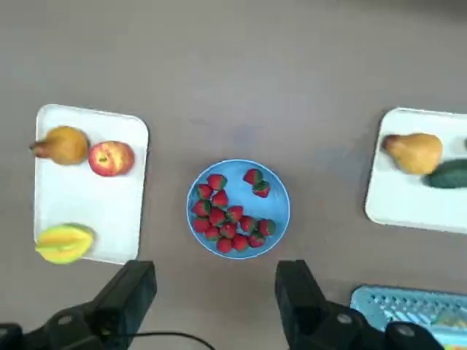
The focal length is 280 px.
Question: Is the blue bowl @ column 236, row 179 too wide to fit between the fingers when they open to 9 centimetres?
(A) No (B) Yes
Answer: (B)

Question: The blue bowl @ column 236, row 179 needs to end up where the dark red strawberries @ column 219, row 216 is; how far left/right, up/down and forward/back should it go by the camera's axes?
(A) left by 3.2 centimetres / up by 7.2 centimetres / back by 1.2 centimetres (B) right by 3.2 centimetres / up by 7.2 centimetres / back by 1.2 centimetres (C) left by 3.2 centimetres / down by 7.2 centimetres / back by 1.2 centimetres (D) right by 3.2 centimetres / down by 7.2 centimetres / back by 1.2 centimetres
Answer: (C)

